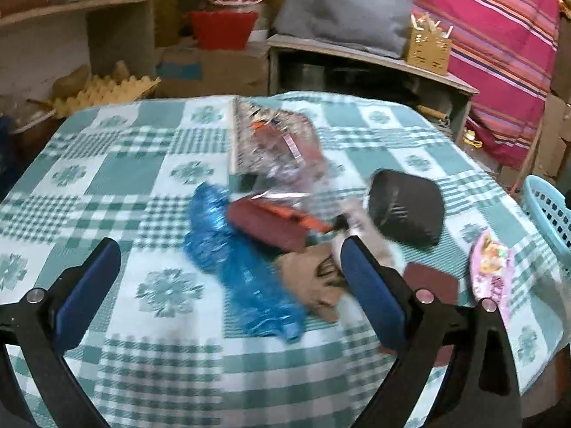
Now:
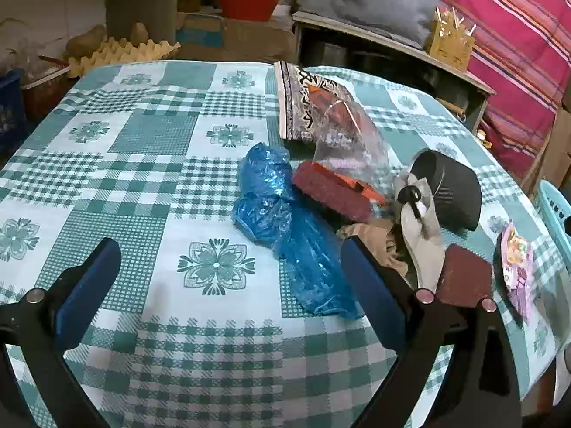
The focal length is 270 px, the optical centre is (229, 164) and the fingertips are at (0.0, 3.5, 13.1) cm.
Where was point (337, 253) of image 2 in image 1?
[273, 278]
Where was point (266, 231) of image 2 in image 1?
[207, 262]
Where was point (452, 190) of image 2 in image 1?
[407, 208]
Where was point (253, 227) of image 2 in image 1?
[197, 259]
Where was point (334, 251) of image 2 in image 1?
[269, 277]
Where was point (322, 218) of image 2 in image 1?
[258, 249]
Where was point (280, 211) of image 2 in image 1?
[218, 244]
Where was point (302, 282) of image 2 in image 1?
[236, 307]
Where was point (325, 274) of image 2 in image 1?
[259, 299]
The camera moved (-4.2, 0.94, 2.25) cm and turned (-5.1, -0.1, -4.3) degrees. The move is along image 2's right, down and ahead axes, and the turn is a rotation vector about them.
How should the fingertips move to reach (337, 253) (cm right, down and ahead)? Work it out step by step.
In image 1: (273, 278)
Lens distortion: too large to triangulate
Depth by eye ≈ 14.3 cm
Right of the camera ≈ 6.3 cm
Down from the camera ≈ 5.2 cm
Offset = (right, down, depth) − fingertips = (6.3, 5.2, 14.3) − (0.0, 3.5, 13.1) = (6.3, 1.7, 1.2) cm
Between the fingers? no
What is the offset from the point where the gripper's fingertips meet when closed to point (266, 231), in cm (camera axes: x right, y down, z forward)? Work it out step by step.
In image 1: (207, 262)
Lens distortion: small
With the camera's turn undone = (207, 262) rotated by (5.1, 0.1, 4.3) degrees = (202, 234)
Disparity in x = 202 − 266 = -64 px
Pixels from centre = 202 − 229 = -27 px
Depth = (focal length × move right − pixels from centre × move ahead) ÷ disparity = (270 × (-4.2) − (-27) × 2.25) ÷ (-64) = (-1134 − (-60.75)) ÷ (-64) = -1073.25 ÷ (-64) = 16.8 cm
Right of the camera ≈ 2.3 cm
Down from the camera ≈ 4.3 cm
Offset = (right, down, depth) − fingertips = (2.3, 4.3, 16.8) − (0.0, 3.5, 13.1) = (2.3, 0.8, 3.7) cm
Between the fingers? no
